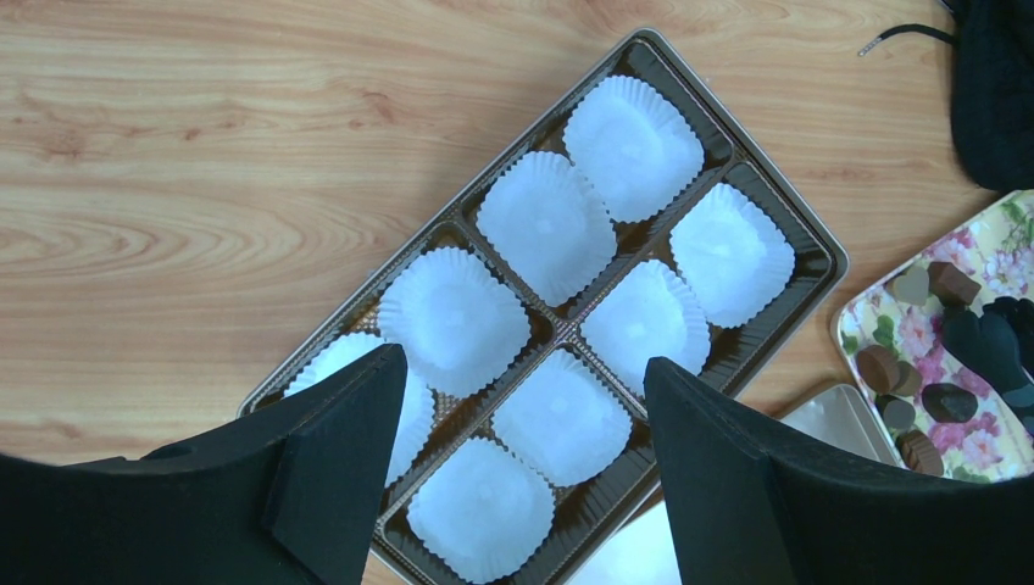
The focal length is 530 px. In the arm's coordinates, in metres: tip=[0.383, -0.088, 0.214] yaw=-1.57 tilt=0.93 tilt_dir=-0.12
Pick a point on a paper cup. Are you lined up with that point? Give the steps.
Paper cup: at (633, 145)
Spot straight below the gripper: (480, 338)
Error right in the picture ≈ 0.099 m
Error up in the picture ≈ 0.130 m
Picture right, in the arm's axes = (cos(yaw), sin(yaw)) = (cos(-1.57), sin(-1.57)) = (0.001, -1.000)
Picture up, in the arm's axes = (-sin(yaw), cos(yaw)) = (1.000, 0.001)
Move = error right × picture right + error up × picture up = 0.099 × (0.001, -1.000) + 0.130 × (1.000, 0.001) = (0.130, -0.099) m
Goal = tip + move = (0.383, -0.088) + (0.130, -0.099) = (0.513, -0.187) m
Distance to move = √(0.130² + (-0.099)²) = 0.163 m
Lined up (within 0.02 m)? 0.163 ≥ 0.02, so no
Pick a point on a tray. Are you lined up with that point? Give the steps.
Tray: at (598, 505)
Spot straight below the gripper: (480, 338)
Error right in the picture ≈ 0.073 m
Error up in the picture ≈ -0.101 m
Picture right, in the arm's axes = (cos(yaw), sin(yaw)) = (cos(-1.57), sin(-1.57)) = (0.001, -1.000)
Picture up, in the arm's axes = (-sin(yaw), cos(yaw)) = (1.000, 0.001)
Move = error right × picture right + error up × picture up = 0.073 × (0.001, -1.000) + (-0.101) × (1.000, 0.001) = (-0.101, -0.073) m
Goal = tip + move = (0.383, -0.088) + (-0.101, -0.073) = (0.282, -0.161) m
Distance to move = √((-0.101)² + (-0.073)²) = 0.125 m
Lined up (within 0.02 m)? 0.125 ≥ 0.02, so no
